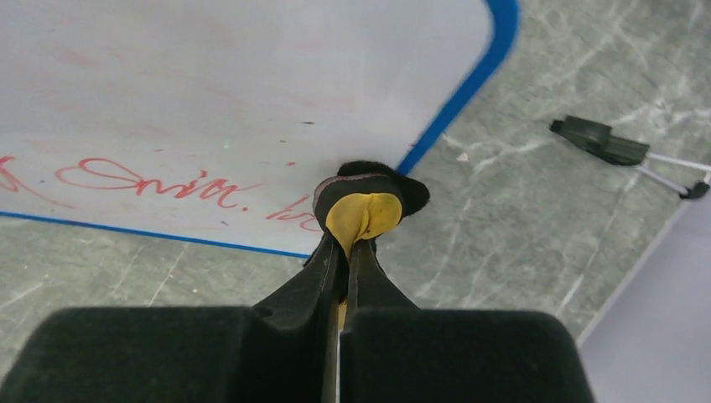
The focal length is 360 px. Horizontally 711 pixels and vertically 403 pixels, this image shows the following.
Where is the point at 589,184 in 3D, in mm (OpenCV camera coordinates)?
(187, -13, 298)

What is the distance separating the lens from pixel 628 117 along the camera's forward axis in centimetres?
29.5

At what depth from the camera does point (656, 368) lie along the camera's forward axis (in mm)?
298

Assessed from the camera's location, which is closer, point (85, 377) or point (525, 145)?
point (85, 377)

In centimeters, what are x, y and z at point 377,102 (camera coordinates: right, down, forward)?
(0.5, -3.0, 11.1)

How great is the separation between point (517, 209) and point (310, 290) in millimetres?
241

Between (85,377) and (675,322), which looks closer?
(85,377)

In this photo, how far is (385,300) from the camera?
8.2cm

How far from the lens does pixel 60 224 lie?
0.718 ft

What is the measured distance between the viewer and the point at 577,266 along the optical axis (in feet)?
1.015

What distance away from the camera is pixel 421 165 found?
263 millimetres

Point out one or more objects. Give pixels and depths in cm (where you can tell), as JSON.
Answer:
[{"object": "small eraser", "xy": [366, 206], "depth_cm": 12.6}, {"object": "red handwriting", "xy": [141, 182]}, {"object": "black clip", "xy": [599, 139], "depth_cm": 26.0}]

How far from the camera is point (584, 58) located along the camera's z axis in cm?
27.7

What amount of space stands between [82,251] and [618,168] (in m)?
0.401

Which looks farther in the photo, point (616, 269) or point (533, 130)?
point (616, 269)

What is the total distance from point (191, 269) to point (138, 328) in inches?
9.08

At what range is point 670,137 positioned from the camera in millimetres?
307

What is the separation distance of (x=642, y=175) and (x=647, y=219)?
41 millimetres
